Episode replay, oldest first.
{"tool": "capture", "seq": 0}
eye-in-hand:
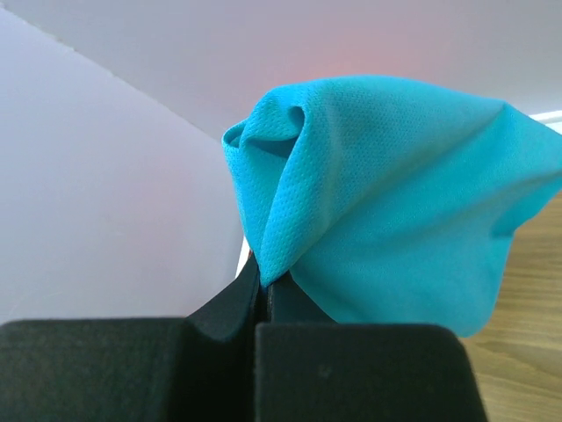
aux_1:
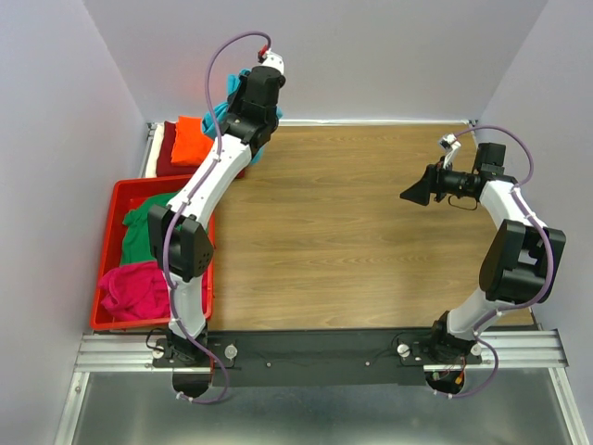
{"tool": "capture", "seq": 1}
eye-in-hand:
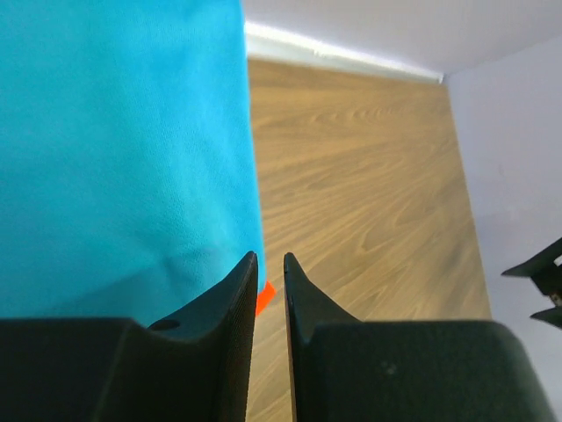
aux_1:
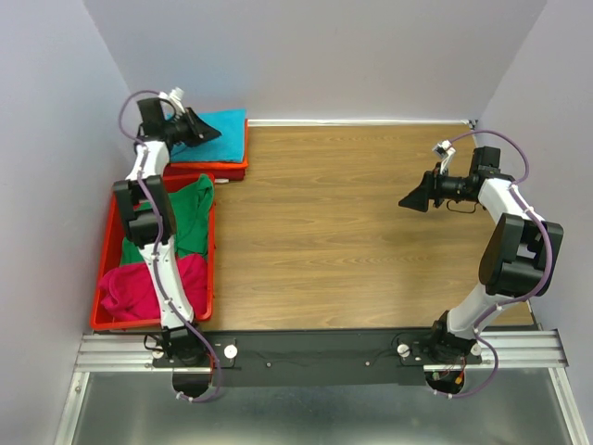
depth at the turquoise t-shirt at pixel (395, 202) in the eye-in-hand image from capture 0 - 14.2cm.
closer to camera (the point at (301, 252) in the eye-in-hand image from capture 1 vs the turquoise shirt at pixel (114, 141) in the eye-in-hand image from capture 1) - The turquoise shirt at pixel (114, 141) in the eye-in-hand image from capture 1.
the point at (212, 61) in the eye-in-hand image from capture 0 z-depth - 41.6cm.
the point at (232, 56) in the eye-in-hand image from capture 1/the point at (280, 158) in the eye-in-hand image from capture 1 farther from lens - The point at (280, 158) in the eye-in-hand image from capture 1.
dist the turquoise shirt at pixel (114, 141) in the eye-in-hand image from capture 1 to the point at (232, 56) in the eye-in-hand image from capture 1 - 8.4cm.
